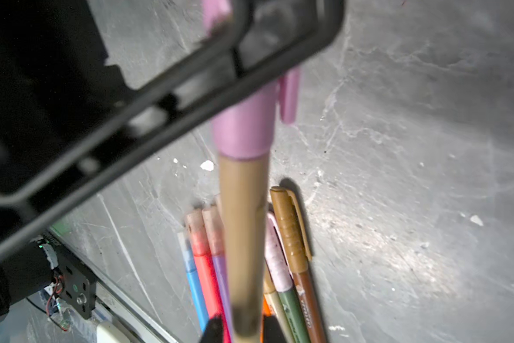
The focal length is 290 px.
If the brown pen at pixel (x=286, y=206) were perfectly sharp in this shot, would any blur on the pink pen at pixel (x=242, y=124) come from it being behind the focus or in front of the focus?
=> In front of the focus.
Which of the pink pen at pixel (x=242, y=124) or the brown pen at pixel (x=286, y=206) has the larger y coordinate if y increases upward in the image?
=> The pink pen.
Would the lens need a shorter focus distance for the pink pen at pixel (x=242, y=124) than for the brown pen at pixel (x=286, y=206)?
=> Yes.
